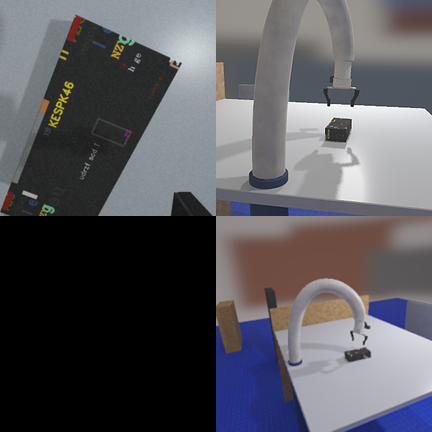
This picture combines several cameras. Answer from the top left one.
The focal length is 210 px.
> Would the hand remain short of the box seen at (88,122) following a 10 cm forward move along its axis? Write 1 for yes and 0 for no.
0
